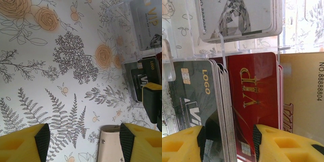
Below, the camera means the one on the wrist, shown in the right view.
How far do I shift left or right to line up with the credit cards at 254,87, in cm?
Maybe 1.6 centimeters to the right.
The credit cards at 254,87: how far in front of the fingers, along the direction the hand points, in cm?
About 0.6 centimeters.
